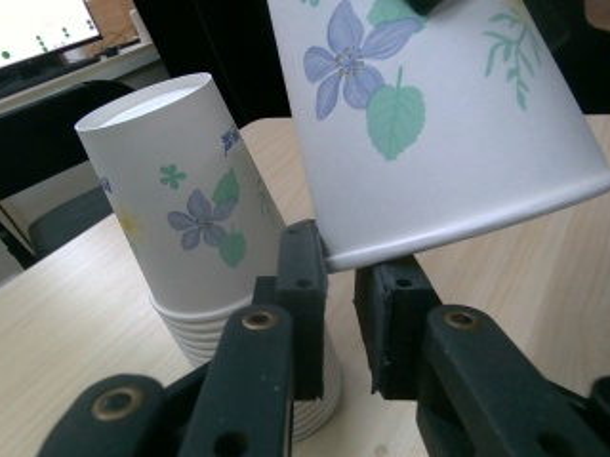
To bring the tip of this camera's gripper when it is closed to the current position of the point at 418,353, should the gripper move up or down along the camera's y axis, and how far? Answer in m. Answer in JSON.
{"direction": "down", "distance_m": 0.017}

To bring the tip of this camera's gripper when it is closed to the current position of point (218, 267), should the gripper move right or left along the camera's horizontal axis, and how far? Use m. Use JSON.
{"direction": "left", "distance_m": 0.041}

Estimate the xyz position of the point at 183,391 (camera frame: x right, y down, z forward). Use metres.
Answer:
(-0.020, 0.027, 0.068)

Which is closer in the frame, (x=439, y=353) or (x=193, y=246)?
(x=439, y=353)

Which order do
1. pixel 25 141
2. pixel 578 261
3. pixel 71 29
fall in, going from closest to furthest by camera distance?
pixel 578 261
pixel 25 141
pixel 71 29

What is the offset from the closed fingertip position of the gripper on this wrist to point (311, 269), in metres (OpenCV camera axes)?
(-0.007, 0.002, -0.027)

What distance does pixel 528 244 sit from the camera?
0.959 ft

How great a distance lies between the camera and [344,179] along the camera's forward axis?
0.096 meters

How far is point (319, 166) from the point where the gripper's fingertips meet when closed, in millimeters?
24

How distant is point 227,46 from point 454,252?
1.421 m

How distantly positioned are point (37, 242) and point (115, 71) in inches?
42.55

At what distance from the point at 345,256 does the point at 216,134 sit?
77mm

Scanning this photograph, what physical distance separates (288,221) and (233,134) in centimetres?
25.1

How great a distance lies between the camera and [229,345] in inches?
2.57

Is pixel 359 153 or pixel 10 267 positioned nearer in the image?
pixel 359 153

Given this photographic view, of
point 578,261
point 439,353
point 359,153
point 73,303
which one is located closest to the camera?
point 439,353

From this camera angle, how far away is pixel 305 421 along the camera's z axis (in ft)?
0.694

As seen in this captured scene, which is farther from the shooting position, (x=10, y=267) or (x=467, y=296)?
(x=10, y=267)

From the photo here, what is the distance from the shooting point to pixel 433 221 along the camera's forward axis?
84 mm

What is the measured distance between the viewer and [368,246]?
3.62 inches

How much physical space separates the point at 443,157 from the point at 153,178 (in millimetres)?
96

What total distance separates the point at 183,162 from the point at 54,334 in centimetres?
29.9

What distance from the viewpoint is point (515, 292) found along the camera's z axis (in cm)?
26.1

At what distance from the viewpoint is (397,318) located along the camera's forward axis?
7.8cm

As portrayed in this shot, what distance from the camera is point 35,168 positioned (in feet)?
2.875

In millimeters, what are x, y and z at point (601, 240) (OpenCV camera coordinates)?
(196, 8, 276)

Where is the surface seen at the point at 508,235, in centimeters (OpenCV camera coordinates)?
(14.9, 0.5, 30.6)
